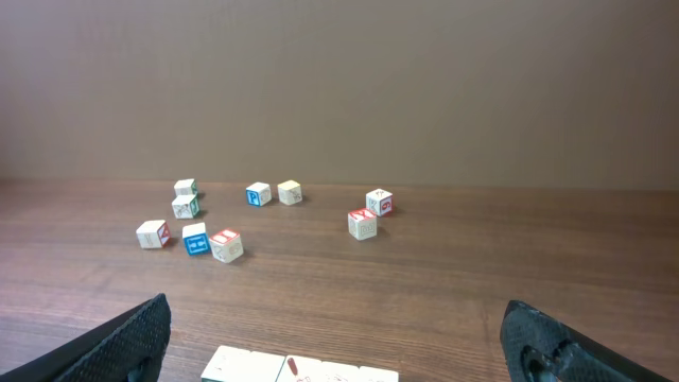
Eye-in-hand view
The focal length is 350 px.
How far do I shift left or right to line up with the blue-marked cube located at (194, 232)? -> Roughly 0.193 meters to the left.
Report the distance the pale block located at (362, 216) lies ahead of the fingertips along the gripper's heading. -> 0.343 meters.
From this vantage point, how far off is the blue-marked cube located at (194, 232)? -> I'd estimate 0.462 meters.
Need the left-right offset of the pale block located at (362, 216) wrt the fingertips. -> Something like 0.033 meters to the right.
